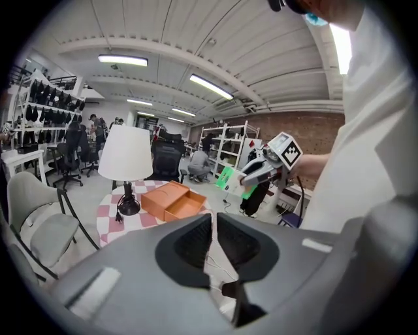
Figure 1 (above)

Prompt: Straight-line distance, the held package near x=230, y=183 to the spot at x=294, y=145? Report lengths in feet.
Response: 0.7 ft

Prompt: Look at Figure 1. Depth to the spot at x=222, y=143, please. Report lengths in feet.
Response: 11.4 ft

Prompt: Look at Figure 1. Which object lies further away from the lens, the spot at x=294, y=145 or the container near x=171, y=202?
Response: the container near x=171, y=202

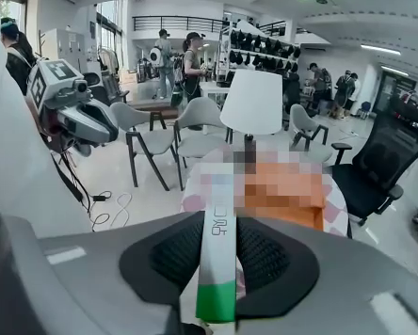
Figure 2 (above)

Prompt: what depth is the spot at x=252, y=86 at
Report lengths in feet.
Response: 1.1 ft

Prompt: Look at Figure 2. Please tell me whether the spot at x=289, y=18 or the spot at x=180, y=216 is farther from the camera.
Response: the spot at x=289, y=18

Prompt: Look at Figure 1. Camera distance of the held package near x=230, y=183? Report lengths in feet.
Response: 0.9 ft

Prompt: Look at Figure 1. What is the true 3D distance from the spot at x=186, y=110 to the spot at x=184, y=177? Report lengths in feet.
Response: 12.1 ft

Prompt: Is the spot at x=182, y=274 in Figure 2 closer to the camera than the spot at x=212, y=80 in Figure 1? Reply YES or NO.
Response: YES

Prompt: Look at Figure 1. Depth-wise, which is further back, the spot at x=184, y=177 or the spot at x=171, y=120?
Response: the spot at x=171, y=120

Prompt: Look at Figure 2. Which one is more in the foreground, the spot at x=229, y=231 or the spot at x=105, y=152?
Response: the spot at x=229, y=231

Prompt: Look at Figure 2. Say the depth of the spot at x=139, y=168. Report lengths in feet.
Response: 5.4 ft

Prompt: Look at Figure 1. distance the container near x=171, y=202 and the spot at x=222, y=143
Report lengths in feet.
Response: 10.7 ft

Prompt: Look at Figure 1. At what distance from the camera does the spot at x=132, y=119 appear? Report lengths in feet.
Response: 13.7 ft

